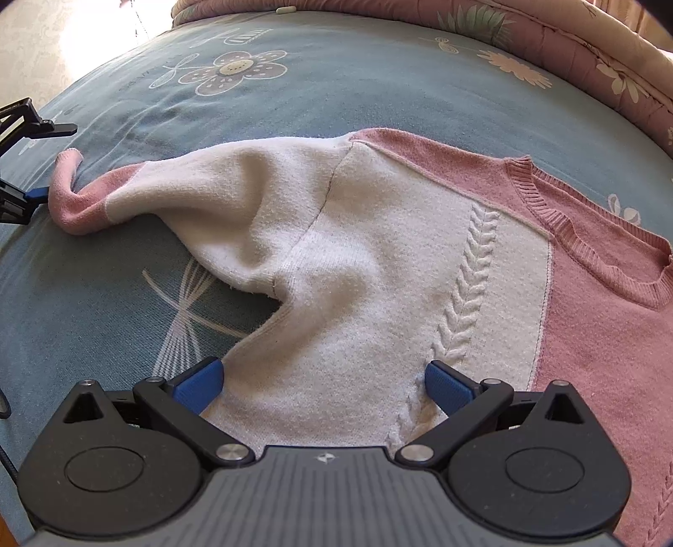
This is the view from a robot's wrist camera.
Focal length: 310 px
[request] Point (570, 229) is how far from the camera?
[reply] It's 18.7 cm away.
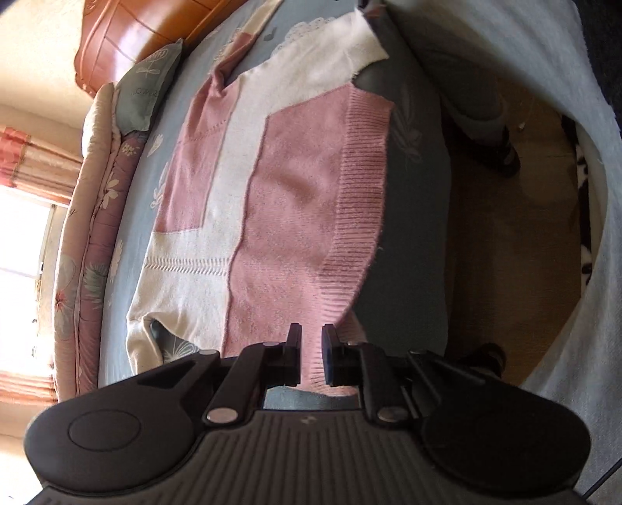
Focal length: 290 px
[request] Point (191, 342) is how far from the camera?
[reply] It's 33.3 cm away.
